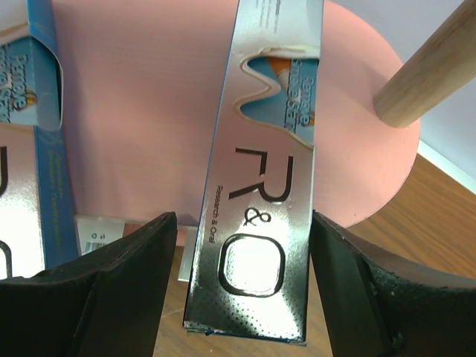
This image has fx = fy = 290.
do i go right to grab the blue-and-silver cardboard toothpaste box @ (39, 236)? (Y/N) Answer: N
